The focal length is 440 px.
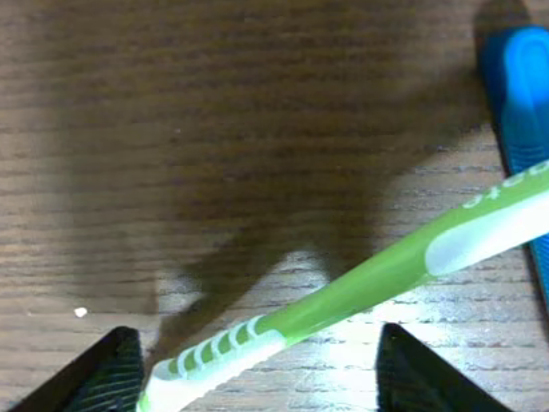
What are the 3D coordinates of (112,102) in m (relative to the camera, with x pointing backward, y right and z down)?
(-0.089, -0.034, -0.022)

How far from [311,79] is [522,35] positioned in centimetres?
3.8

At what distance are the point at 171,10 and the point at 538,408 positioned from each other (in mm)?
132

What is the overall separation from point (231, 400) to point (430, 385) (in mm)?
66

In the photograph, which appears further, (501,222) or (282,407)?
(282,407)

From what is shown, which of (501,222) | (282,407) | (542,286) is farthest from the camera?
(282,407)

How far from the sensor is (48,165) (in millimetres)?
94

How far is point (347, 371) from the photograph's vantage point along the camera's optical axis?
0.114m

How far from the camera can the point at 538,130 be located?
80 mm

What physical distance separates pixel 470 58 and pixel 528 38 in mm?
11

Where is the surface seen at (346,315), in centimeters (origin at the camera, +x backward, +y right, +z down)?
(-8.4, 1.3, 2.1)

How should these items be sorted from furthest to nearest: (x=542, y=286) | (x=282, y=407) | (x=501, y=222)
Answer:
(x=282, y=407), (x=542, y=286), (x=501, y=222)

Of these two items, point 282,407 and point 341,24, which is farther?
point 282,407

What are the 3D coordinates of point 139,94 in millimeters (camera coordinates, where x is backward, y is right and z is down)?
(-88, -28, -23)

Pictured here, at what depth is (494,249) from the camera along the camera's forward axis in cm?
7.4

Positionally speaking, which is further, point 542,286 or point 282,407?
point 282,407

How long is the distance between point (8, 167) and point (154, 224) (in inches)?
1.38

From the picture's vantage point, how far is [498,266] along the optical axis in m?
0.103

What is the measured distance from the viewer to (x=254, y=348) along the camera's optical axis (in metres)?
0.088

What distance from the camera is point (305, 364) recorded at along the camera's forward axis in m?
0.113

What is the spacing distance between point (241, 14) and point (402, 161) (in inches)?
1.77

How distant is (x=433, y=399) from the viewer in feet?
0.216

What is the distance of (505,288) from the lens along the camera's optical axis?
105 millimetres
